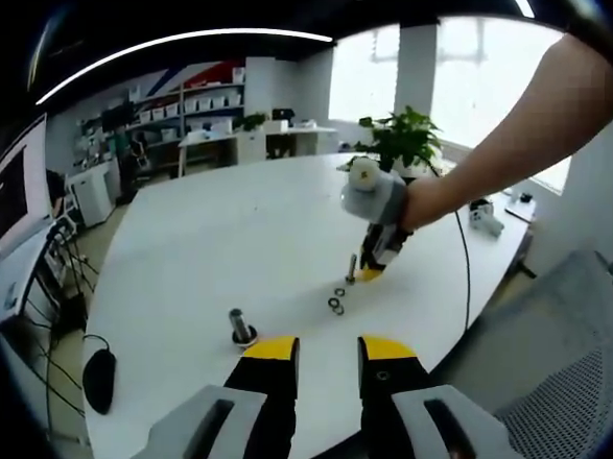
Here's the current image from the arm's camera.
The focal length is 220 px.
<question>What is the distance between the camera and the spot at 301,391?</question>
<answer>approx. 8.5 inches</answer>
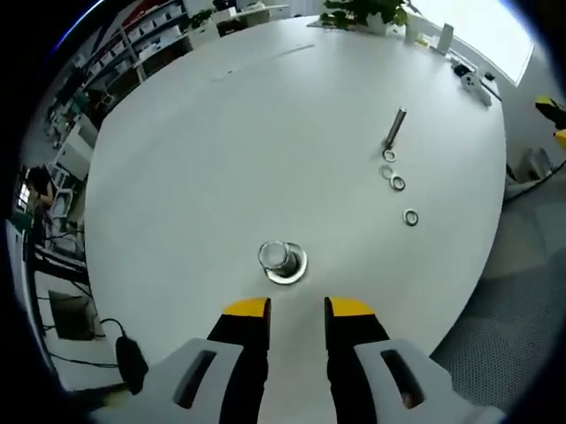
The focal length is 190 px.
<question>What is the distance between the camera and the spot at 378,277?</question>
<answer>approx. 6.1 inches</answer>
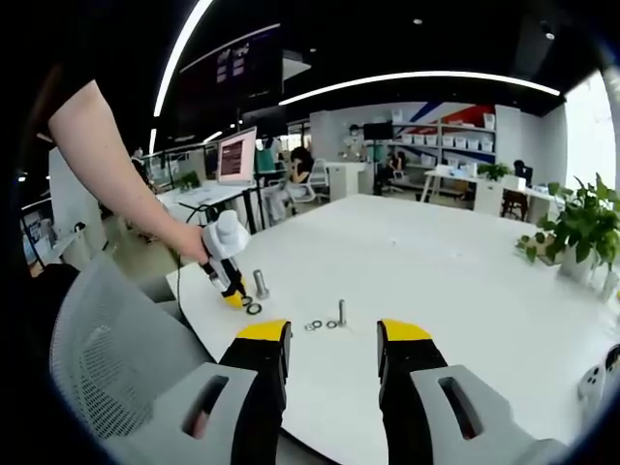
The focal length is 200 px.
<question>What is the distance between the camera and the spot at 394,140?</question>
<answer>approx. 201.4 inches</answer>
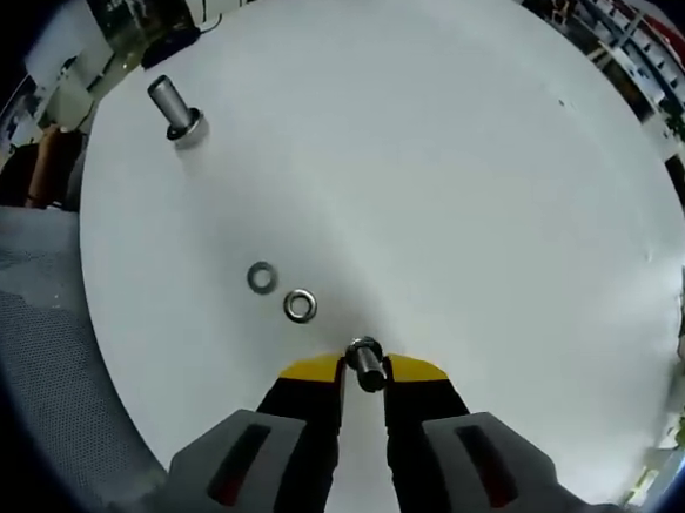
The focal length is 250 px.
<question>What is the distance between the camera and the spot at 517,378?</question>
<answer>approx. 4.9 inches</answer>
